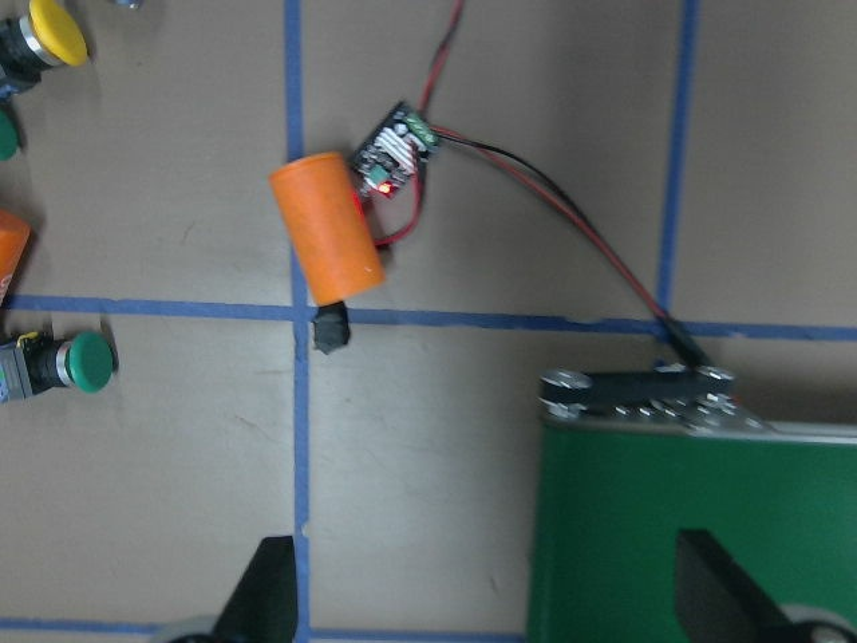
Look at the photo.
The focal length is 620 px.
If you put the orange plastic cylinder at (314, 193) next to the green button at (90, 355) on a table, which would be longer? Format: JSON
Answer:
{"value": "orange plastic cylinder"}
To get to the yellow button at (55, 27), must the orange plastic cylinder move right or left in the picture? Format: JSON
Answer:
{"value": "left"}
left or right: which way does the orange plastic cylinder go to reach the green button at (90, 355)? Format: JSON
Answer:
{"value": "left"}
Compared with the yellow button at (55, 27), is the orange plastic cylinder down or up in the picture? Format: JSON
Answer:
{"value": "down"}
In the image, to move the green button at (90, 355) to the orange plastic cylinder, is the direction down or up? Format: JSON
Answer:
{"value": "up"}
